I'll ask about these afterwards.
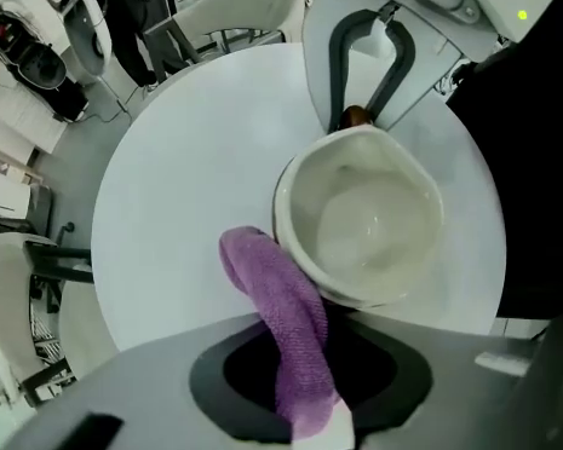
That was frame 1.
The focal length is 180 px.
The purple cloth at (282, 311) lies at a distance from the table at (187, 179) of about 15 centimetres.
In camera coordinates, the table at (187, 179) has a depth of 17 centimetres.
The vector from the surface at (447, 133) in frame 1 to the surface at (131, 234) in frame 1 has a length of 39 centimetres.
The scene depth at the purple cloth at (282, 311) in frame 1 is 8 centimetres.
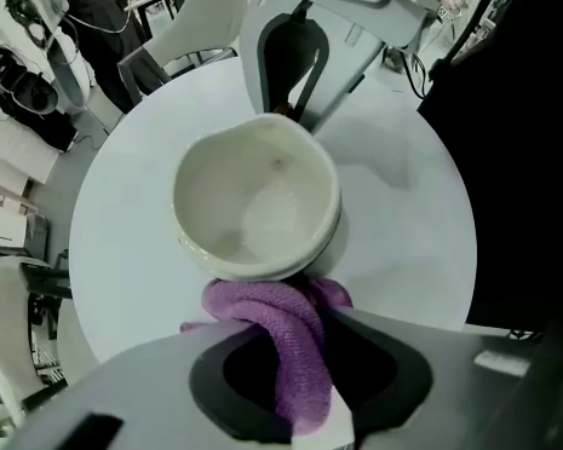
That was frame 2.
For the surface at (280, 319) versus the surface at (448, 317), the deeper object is the surface at (448, 317).
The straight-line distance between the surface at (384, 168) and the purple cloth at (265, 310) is 18 centimetres.
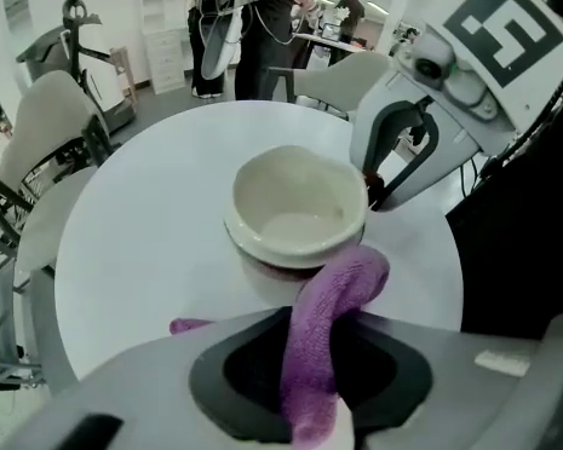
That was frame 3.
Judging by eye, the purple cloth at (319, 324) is 8 centimetres from the camera.
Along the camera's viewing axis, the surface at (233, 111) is 30 centimetres out.
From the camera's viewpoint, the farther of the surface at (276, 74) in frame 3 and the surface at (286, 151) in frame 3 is the surface at (276, 74) in frame 3.
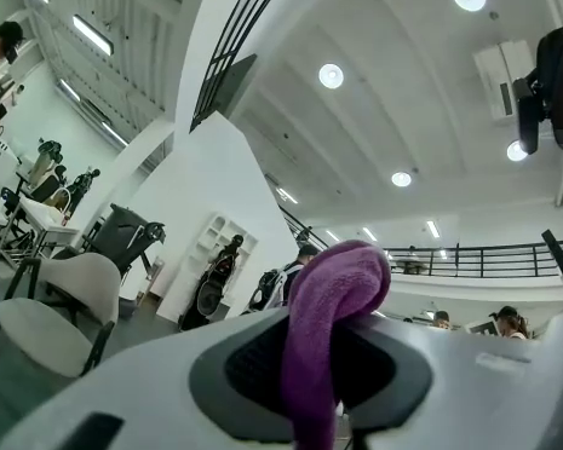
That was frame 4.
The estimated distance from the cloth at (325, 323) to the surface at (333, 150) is 540 centimetres.
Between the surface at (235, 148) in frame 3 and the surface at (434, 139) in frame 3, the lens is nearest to the surface at (434, 139) in frame 3.
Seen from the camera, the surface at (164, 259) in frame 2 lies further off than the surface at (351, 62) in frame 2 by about 9 centimetres.
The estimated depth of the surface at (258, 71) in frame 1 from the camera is 19 centimetres.
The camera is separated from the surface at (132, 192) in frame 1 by 17 centimetres.
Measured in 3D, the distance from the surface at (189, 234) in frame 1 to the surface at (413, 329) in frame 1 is 23 centimetres.
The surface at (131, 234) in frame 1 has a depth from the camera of 16 centimetres.
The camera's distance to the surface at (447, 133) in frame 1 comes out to 17 centimetres.
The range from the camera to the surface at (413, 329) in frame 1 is 14 centimetres.
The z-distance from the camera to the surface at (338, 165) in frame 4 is 514 centimetres.
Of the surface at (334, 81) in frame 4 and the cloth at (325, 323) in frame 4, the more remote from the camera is the surface at (334, 81) in frame 4.
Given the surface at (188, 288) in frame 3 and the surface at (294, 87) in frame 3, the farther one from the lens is the surface at (294, 87) in frame 3.
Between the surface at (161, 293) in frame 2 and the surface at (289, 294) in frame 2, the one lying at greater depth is the surface at (161, 293) in frame 2.
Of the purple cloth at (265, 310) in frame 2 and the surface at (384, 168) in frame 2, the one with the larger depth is the surface at (384, 168) in frame 2.
